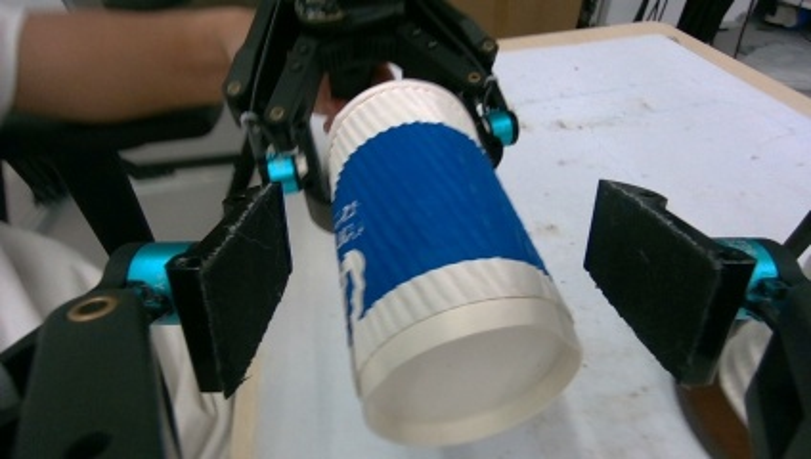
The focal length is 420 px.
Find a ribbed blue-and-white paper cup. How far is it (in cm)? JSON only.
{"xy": [465, 349], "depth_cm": 8.7}
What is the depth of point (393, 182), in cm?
11.5
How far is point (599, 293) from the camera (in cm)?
26.4
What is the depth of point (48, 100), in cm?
33.3
